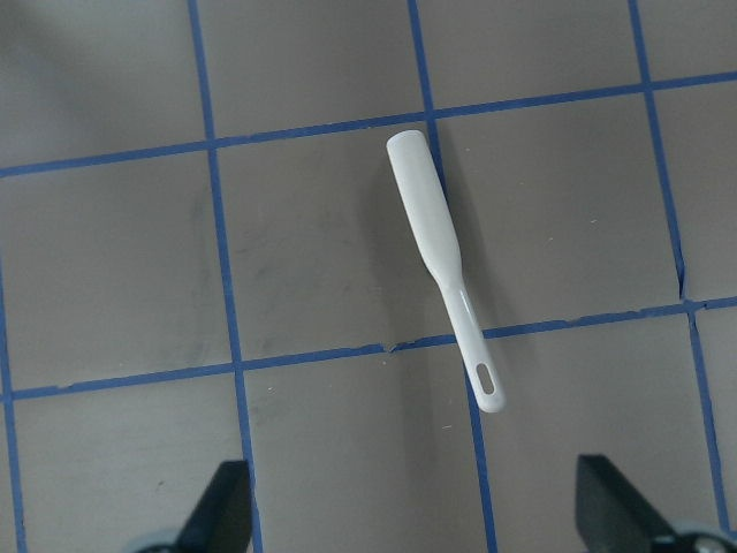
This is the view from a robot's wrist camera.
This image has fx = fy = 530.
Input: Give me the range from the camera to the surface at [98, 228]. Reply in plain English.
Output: Depth: 570 mm.
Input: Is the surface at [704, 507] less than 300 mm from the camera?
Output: Nope
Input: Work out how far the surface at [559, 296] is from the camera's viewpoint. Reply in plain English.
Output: Estimated at 563 mm.
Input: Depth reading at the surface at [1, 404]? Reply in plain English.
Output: About 560 mm.
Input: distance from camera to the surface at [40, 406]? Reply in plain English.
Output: 560 mm, roughly.
